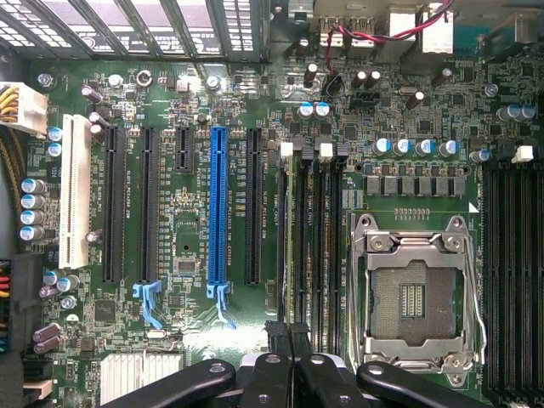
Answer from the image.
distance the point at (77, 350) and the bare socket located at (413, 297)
About 20.5 centimeters apart.

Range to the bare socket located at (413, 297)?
20.1 centimeters, roughly.

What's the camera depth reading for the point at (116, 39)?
Close to 18.3 centimeters.

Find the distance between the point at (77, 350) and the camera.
Somewhere near 19.9 centimeters.

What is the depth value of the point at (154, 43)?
Roughly 18.7 centimeters from the viewpoint.

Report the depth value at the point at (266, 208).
Around 20.4 centimeters.

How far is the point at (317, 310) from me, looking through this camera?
It's roughly 20.1 centimeters from the lens.

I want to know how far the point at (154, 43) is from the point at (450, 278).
Roughly 22.2 centimeters.

